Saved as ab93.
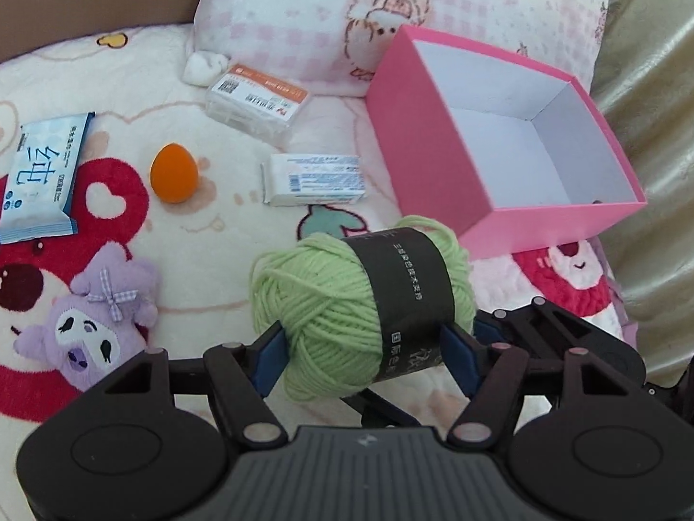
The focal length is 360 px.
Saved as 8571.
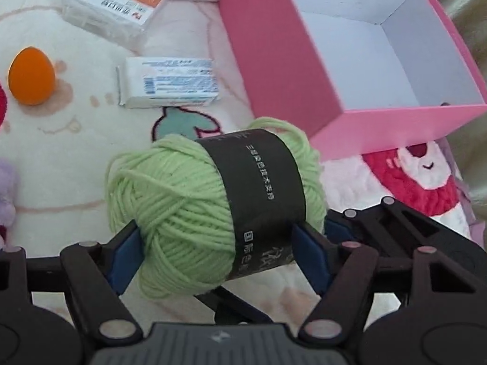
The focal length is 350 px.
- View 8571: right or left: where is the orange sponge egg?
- Left
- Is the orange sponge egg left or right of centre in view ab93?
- Left
